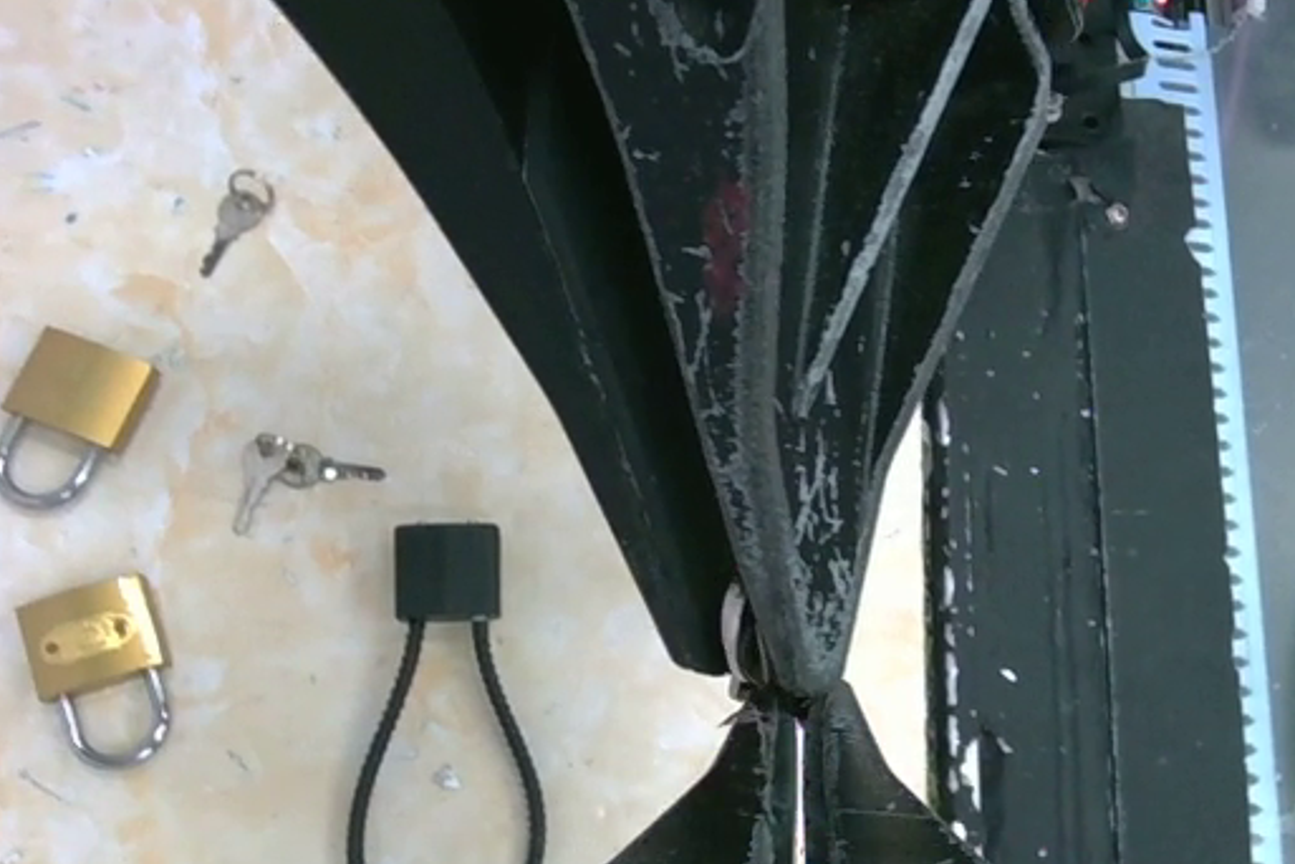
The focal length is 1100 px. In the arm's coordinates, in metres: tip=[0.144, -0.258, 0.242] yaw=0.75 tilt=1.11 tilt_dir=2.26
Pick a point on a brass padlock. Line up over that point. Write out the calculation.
Brass padlock: at (82, 390)
Where the gripper would land: (721, 782)
Error right in the image ≈ -0.211 m
Error up in the image ≈ 0.123 m
Image right, in the arm's axes = (cos(yaw), sin(yaw)) = (cos(0.75), sin(0.75)) = (0.732, 0.682)
Image up, in the arm's axes = (-sin(yaw), cos(yaw)) = (-0.682, 0.732)
Move = error right × image right + error up × image up = -0.211 × (0.732, 0.682) + 0.123 × (-0.682, 0.732) = (-0.238, -0.054) m
New position = tip + move = (0.144, -0.258) + (-0.238, -0.054) = (-0.094, -0.312) m
Distance to move = √((-0.238)² + (-0.054)²) = 0.244 m
Already lined up (within 0.02 m)? 0.244 ≥ 0.02, so no
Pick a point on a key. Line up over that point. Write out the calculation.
Key: at (246, 203)
Where the gripper would land: (721, 782)
Error right in the image ≈ -0.173 m
Error up in the image ≈ 0.201 m
Image right, in the arm's axes = (cos(yaw), sin(yaw)) = (cos(0.75), sin(0.75)) = (0.732, 0.682)
Image up, in the arm's axes = (-sin(yaw), cos(yaw)) = (-0.682, 0.732)
Move = error right × image right + error up × image up = -0.173 × (0.732, 0.682) + 0.201 × (-0.682, 0.732) = (-0.264, 0.029) m
New position = tip + move = (0.144, -0.258) + (-0.264, 0.029) = (-0.120, -0.229) m
Distance to move = √((-0.264)² + 0.029²) = 0.266 m
Already lined up (within 0.02 m)? 0.266 ≥ 0.02, so no
